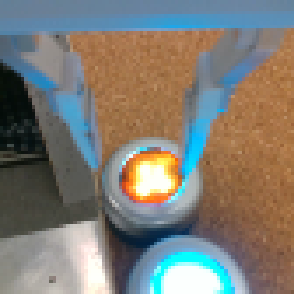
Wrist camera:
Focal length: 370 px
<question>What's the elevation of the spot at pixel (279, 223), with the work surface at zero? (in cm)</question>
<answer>It's 0.0 cm up.</answer>
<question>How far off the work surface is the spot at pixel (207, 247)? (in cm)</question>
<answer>Its height is 3.9 cm.</answer>
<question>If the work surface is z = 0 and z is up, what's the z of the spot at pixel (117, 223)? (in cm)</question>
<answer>Its height is 2.4 cm.</answer>
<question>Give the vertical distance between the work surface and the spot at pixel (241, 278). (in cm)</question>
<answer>Its height is 3.6 cm.</answer>
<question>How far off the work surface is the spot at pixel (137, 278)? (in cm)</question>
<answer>It's 3.9 cm up.</answer>
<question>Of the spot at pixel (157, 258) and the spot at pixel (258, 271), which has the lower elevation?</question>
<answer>The spot at pixel (258, 271) is lower.</answer>
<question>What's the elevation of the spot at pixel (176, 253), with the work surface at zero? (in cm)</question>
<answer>Its height is 4.2 cm.</answer>
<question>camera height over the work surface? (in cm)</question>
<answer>It's 24.3 cm up.</answer>
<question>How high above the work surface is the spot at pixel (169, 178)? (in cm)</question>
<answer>It's 4.2 cm up.</answer>
